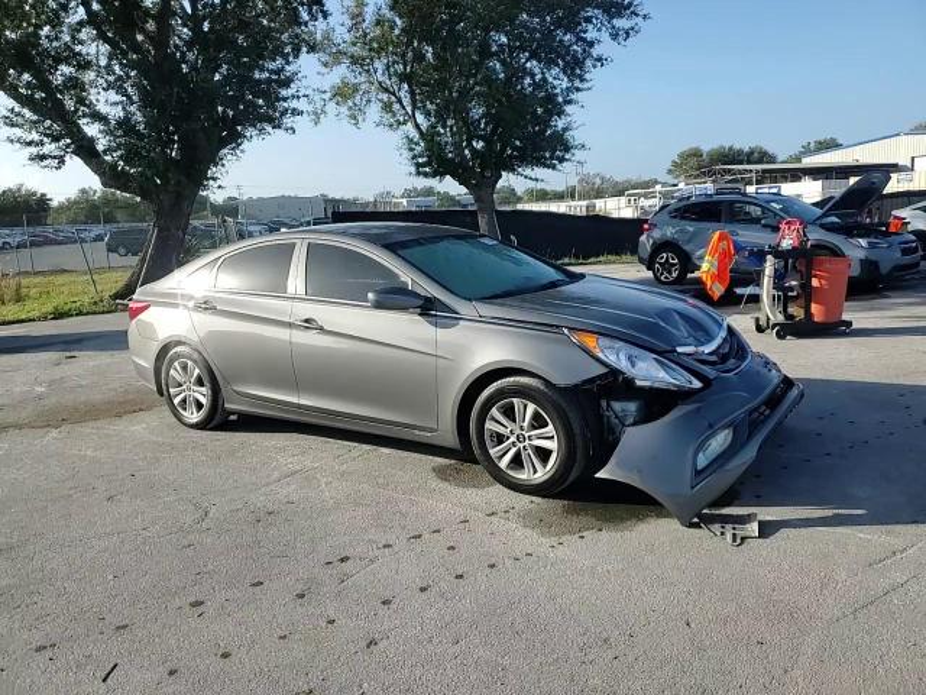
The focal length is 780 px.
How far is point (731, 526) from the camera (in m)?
3.77
